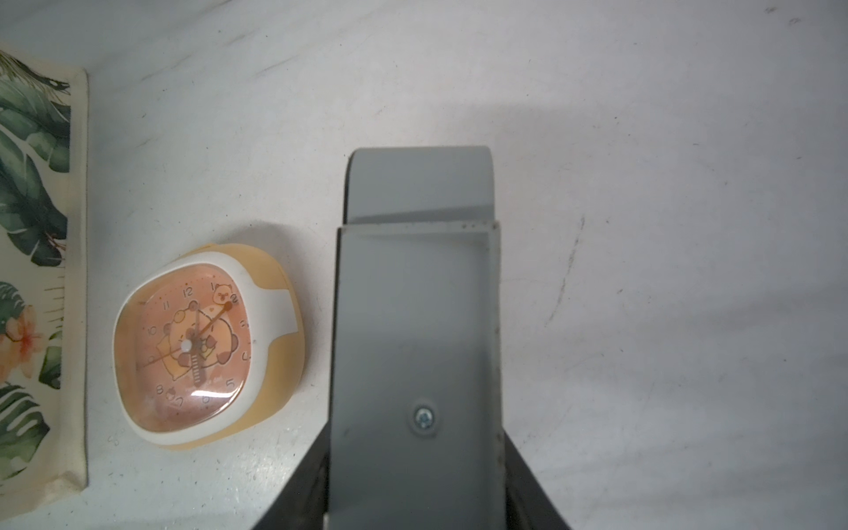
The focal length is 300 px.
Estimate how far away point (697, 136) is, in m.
0.165
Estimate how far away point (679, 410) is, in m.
0.148
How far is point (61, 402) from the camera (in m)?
0.198
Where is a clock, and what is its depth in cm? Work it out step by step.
Position in the image: (207, 343)
Edges: (115, 375), (299, 312)
Size in pixels = √((299 - 115)² + (375 - 312)²) = 194 px
Real size ≈ 9.6 cm
Depth = focal length · real size / size in pixels = 300 · 9.6 / 194 = 14.8 cm
